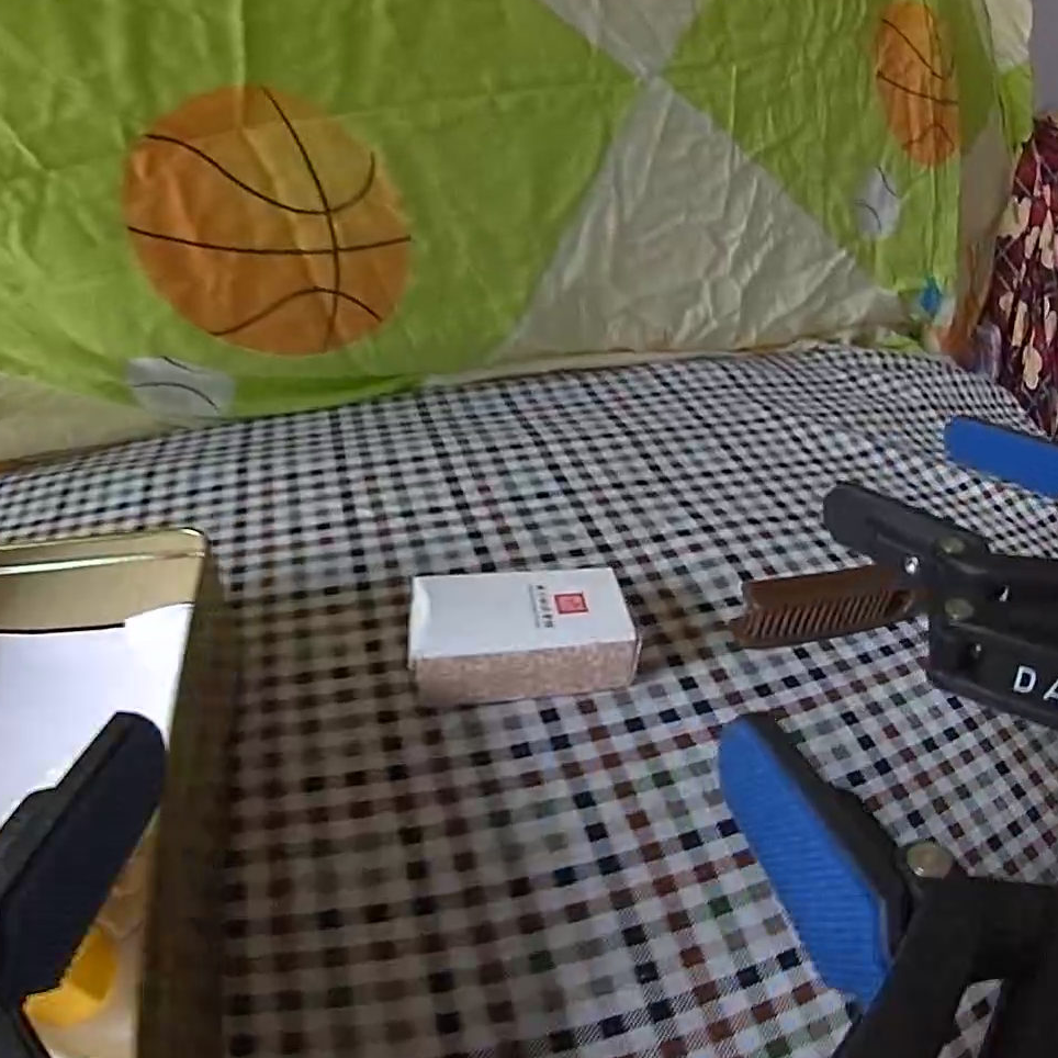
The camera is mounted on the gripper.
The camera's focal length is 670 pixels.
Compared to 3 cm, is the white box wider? yes
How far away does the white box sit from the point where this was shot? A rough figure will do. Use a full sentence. The picture puts the white box at a depth of 22 cm.
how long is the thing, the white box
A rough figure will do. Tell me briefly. The length of the white box is about 8 cm.
